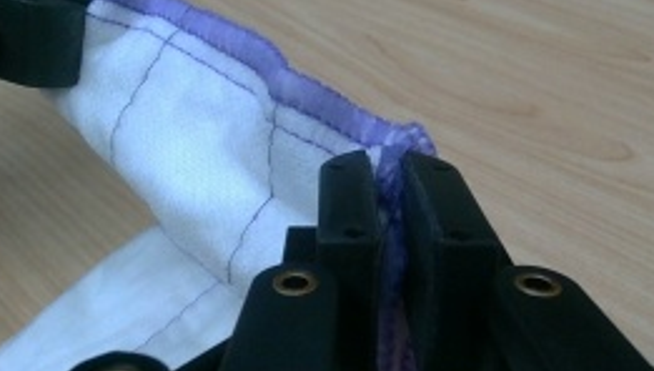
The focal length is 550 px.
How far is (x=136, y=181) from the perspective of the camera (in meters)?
0.12

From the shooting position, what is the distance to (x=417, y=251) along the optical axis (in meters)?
0.08

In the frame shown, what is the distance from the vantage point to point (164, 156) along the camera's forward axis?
0.366 feet

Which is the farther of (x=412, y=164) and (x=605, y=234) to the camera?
(x=605, y=234)

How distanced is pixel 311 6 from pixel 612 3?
0.532ft

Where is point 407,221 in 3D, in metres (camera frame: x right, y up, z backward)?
(0.013, -0.006, -0.090)

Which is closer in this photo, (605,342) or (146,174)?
(605,342)

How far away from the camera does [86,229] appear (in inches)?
8.82

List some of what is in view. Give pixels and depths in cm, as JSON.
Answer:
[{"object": "purple hem", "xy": [399, 144], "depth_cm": 9.9}]

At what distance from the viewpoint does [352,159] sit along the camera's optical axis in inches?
3.72

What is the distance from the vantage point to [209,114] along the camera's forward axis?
0.363ft

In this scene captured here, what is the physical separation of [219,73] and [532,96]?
0.18m

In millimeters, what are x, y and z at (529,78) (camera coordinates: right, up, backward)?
(95, 50, -254)

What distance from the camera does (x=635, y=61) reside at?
0.25 meters

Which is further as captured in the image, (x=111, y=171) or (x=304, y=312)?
(x=111, y=171)

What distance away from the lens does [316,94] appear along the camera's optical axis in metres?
0.10

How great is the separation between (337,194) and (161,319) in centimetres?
12.9

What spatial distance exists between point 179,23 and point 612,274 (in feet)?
0.53
